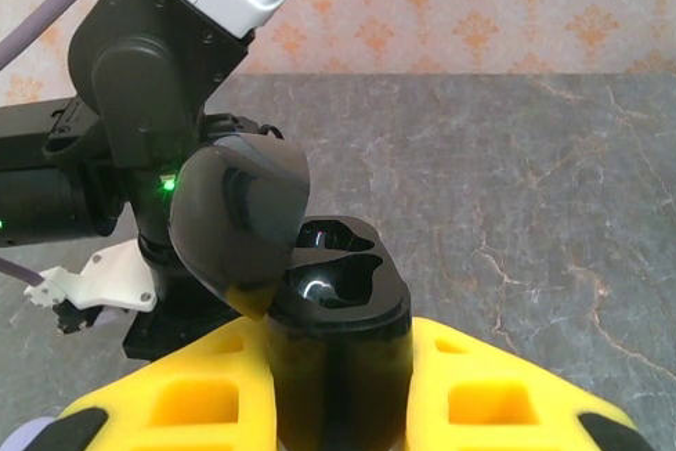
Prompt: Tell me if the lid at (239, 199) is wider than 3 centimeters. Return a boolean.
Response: False

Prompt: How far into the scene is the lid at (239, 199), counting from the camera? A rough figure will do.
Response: 3 inches.

